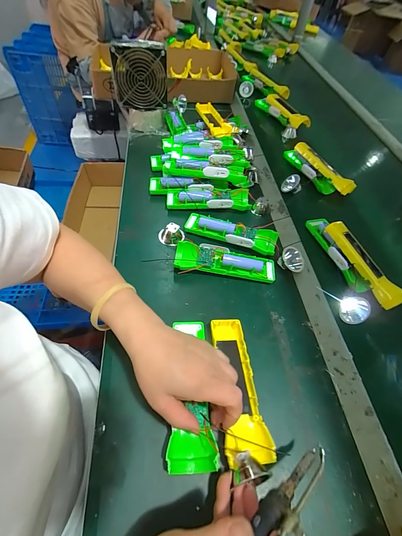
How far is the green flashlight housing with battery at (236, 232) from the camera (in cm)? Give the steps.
Edge pixels: (185, 222), (276, 245)
Physical size ≈ 16.9 cm
Size in the image = sqrt((276 - 185)^2 + (245 - 222)^2) = 94 px
Focal length ≈ 260 px
Distance from the camera = focal length * physical size / size in the image = 260 * 16.9 / 94 = 46.7 cm
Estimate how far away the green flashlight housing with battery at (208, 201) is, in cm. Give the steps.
Edge pixels: (166, 200), (248, 200)
Physical size ≈ 16.5 cm
Size in the image = 248 - 166 = 82 px
Distance from the camera = focal length * physical size / size in the image = 260 * 16.5 / 82 = 52.3 cm
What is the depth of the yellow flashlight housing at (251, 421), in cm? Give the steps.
Edge pixels: (236, 319), (252, 457)
Physical size ≈ 16.9 cm
Size in the image = sqrt((252 - 236)^2 + (457 - 319)^2) = 139 px
Distance from the camera = focal length * physical size / size in the image = 260 * 16.9 / 139 = 31.6 cm
